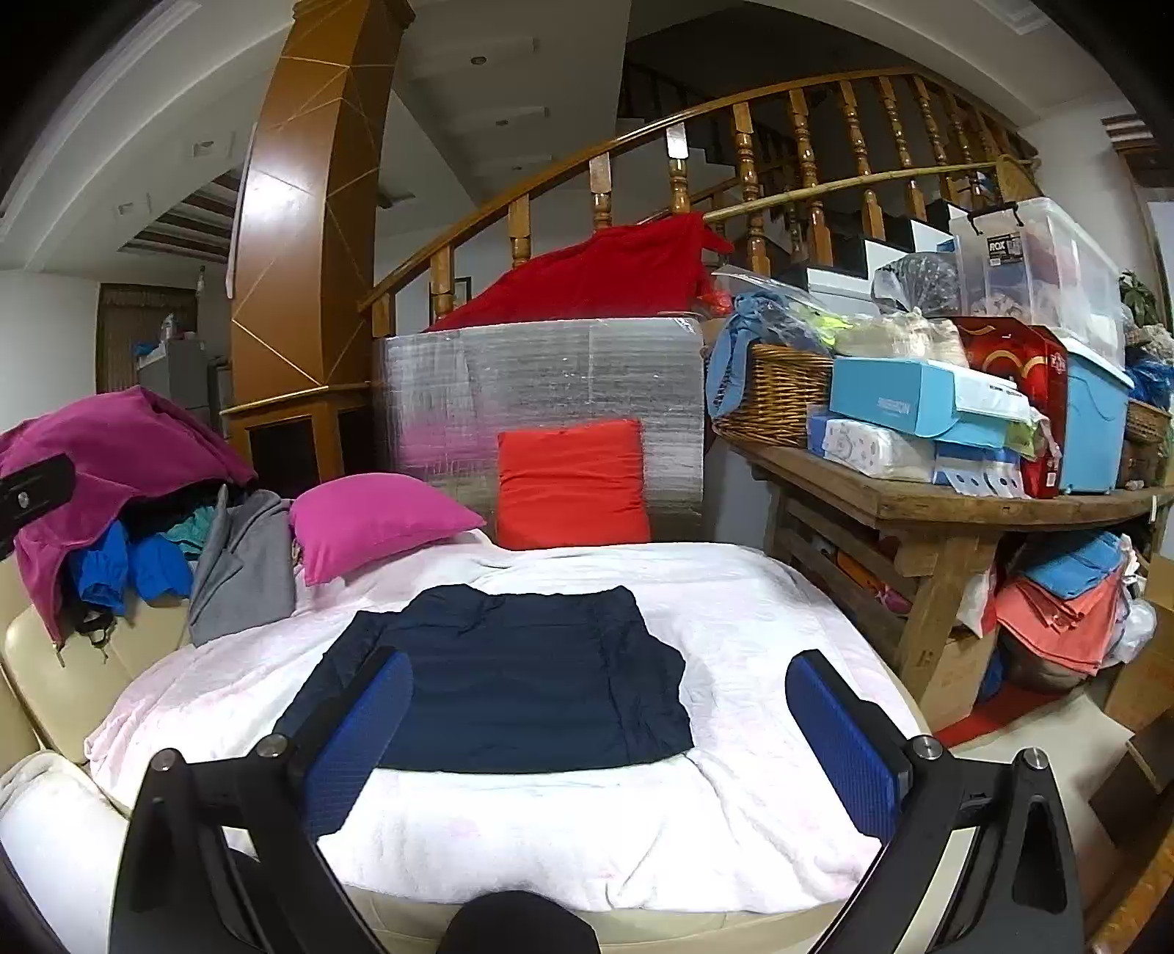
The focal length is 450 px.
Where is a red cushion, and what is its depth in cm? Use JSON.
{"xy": [572, 485], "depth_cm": 117.7}
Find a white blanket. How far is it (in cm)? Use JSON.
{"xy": [739, 823], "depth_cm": 34.7}
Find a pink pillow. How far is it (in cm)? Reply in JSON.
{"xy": [352, 521], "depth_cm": 79.7}
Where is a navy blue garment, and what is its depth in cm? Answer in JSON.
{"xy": [523, 684], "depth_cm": 47.7}
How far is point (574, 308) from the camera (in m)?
1.188
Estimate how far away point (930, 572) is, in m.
0.599
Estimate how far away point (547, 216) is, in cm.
354.2
